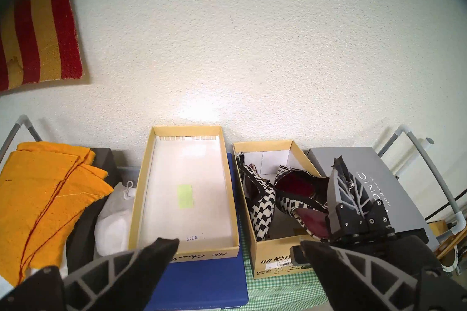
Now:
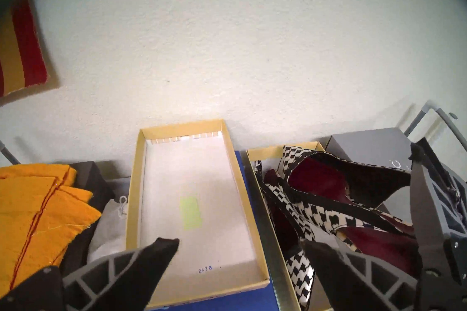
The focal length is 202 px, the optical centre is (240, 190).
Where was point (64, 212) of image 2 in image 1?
[84, 184]
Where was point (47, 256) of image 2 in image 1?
[67, 214]
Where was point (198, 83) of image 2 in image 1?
[203, 96]
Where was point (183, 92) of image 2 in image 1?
[191, 101]
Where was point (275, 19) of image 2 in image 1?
[267, 51]
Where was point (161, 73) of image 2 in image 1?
[175, 84]
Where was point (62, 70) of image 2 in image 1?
[95, 71]
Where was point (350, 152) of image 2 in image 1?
[323, 163]
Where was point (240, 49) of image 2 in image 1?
[239, 73]
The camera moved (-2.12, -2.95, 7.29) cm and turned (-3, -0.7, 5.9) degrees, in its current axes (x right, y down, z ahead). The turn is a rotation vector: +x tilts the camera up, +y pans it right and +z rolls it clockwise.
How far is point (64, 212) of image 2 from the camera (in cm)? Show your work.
Same point in image 1: (84, 184)
Lens distortion: too large to triangulate
Depth by eye ≈ 24.1 cm
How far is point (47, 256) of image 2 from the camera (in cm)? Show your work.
Same point in image 1: (67, 214)
Lens distortion: too large to triangulate
Depth by eye ≈ 19.4 cm
